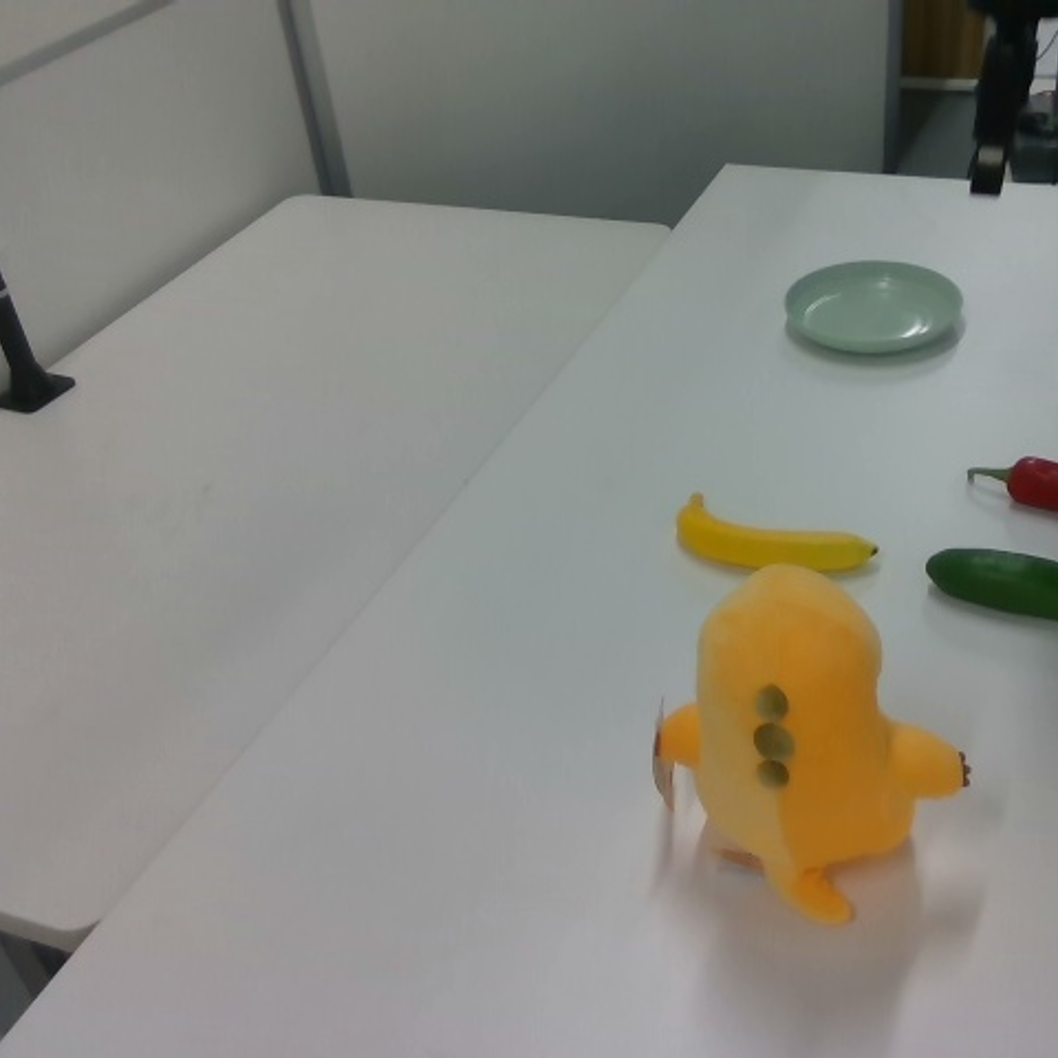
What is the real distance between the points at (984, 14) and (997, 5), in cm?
1.2
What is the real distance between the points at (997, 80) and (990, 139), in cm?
4.0
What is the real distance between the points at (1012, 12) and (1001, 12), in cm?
0.7
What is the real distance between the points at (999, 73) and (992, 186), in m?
0.081
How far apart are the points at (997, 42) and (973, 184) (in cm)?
9.5
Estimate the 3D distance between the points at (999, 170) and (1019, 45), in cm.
8.3
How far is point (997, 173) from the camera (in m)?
0.939
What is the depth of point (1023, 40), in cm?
90.1
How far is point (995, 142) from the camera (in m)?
0.919
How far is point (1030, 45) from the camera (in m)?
0.943
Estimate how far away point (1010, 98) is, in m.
0.889
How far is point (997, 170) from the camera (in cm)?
93.5
